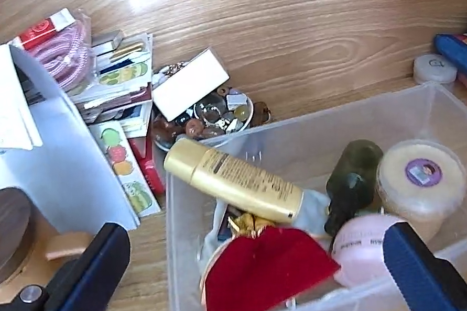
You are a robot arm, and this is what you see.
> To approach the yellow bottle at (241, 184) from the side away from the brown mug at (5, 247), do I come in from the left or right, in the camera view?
right
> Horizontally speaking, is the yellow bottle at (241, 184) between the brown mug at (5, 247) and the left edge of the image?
no
